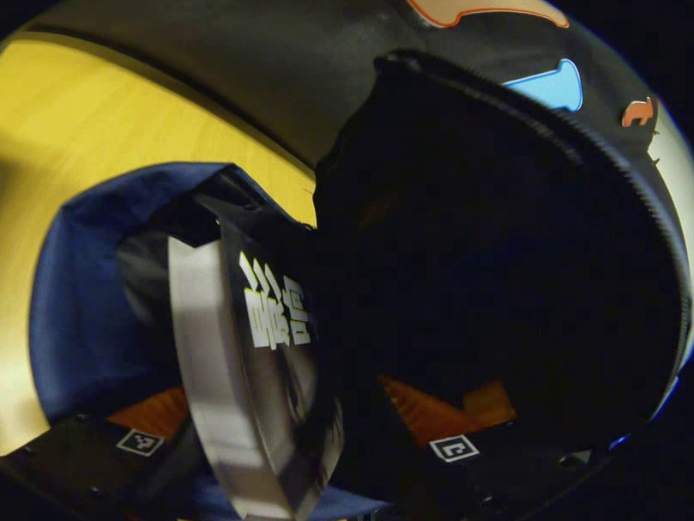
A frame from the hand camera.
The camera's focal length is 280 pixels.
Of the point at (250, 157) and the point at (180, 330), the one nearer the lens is the point at (180, 330).
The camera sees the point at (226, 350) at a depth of 67mm.
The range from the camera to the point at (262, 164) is 404mm.
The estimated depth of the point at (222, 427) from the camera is 59mm.
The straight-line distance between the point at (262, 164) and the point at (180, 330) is 403mm.
